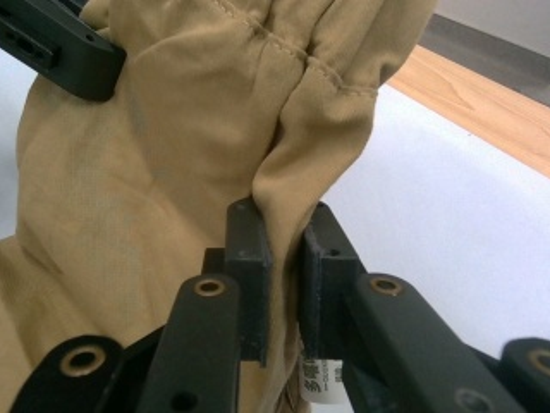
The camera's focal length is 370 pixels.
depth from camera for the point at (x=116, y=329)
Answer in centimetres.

13.0 cm

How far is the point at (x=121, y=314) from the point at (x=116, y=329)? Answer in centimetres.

0.7 cm

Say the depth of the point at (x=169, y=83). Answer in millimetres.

93 mm

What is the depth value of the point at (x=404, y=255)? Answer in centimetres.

20.6 cm

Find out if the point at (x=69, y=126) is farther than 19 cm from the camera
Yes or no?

No

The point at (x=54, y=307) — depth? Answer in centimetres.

15.6 cm

